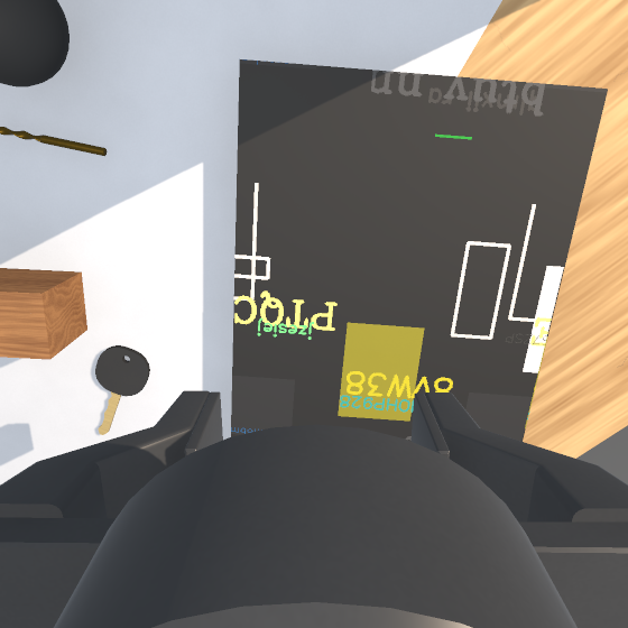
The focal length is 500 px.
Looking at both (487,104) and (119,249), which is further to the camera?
(119,249)

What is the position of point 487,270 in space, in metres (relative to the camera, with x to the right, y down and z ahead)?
(0.080, -0.020, 0.231)

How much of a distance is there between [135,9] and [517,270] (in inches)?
7.96

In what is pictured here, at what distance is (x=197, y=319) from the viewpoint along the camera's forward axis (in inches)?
10.05

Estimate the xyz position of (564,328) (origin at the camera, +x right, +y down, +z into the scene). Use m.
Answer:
(0.128, 0.007, 0.256)

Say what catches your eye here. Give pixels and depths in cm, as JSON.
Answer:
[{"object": "ball", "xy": [31, 40], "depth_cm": 18.4}, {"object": "block", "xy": [39, 312], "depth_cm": 21.5}, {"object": "key", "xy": [120, 377], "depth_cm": 26.3}, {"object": "book", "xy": [399, 242], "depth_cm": 22.7}]

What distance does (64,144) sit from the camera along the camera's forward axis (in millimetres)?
225

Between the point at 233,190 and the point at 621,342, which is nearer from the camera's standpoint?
the point at 233,190

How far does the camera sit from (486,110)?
0.208 metres

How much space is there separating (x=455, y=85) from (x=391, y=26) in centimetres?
3.8

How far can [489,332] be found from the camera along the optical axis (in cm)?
24.0

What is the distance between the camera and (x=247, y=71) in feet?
0.671

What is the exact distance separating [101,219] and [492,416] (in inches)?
8.55

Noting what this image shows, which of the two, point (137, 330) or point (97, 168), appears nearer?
point (97, 168)

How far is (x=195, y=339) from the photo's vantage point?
0.259 meters

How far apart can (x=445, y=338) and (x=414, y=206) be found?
0.065 m

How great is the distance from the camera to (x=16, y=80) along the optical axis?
0.194 metres

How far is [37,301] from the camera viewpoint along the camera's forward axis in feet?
0.700
